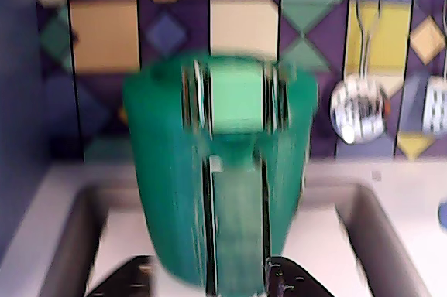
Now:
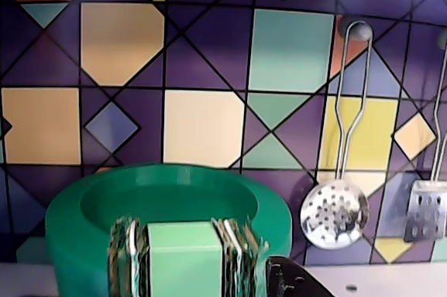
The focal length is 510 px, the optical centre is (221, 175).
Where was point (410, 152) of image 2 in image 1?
[424, 57]
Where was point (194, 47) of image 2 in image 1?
out of view
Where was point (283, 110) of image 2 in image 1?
[311, 14]
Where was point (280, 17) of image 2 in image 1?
out of view
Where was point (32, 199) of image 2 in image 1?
[98, 103]
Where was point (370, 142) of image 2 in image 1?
[390, 45]
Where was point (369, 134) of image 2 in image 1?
[389, 38]
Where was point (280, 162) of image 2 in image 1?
[310, 64]
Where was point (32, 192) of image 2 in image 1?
[97, 97]
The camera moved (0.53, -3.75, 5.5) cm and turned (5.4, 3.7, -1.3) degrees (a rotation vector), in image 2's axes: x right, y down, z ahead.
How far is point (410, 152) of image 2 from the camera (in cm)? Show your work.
Same point in image 1: (424, 57)
Lens distortion: too large to triangulate
Depth ≈ 34.0 cm
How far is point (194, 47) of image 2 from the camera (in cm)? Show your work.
Same point in image 1: out of view, so can't triangulate
Depth ≈ 29.9 cm
